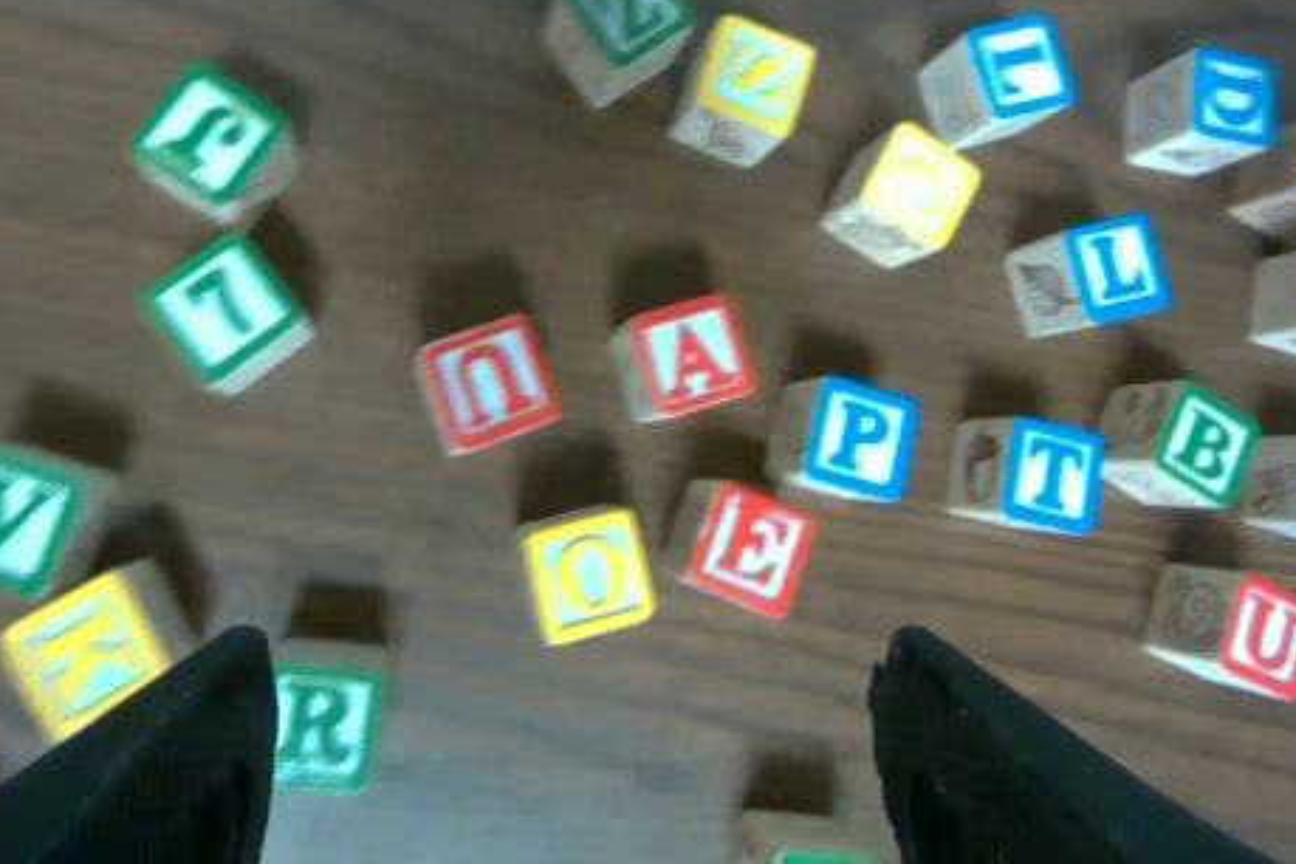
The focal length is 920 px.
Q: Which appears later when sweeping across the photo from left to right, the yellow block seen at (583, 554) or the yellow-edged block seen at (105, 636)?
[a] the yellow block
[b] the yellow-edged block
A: [a]
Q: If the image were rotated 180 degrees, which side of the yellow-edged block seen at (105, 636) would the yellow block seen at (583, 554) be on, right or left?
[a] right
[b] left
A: [b]
